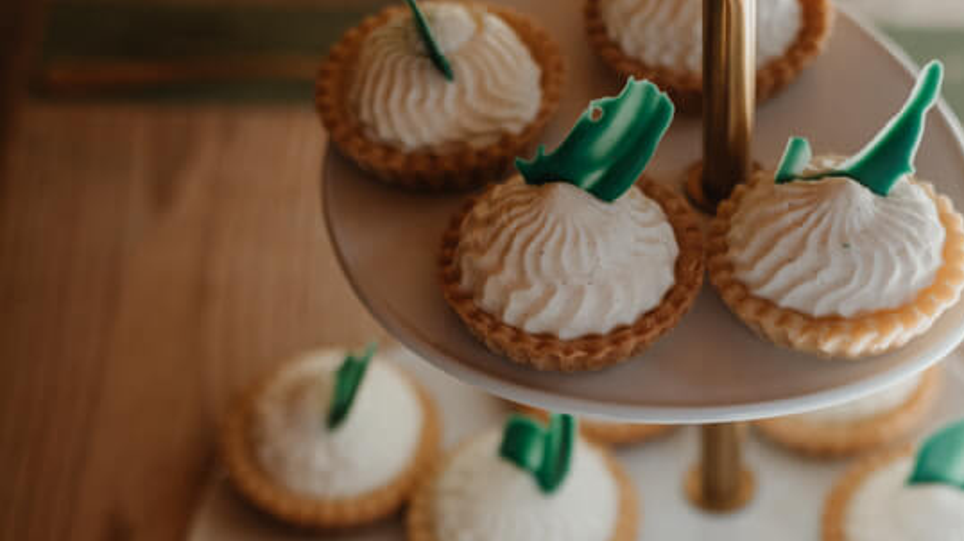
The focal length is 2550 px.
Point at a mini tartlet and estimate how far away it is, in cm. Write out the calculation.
Location: (438, 88)
Endpoints: (316, 95), (563, 81)
Span in pixels = √((563 − 316)² + (95 − 81)²) = 247 px
Physical span ≈ 6.7 cm
Depth = focal length × physical span / span in pixels = 2550 × 6.7 / 247 = 69.2 cm
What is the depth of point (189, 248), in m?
0.91
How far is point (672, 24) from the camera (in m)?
0.70
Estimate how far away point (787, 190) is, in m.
0.66
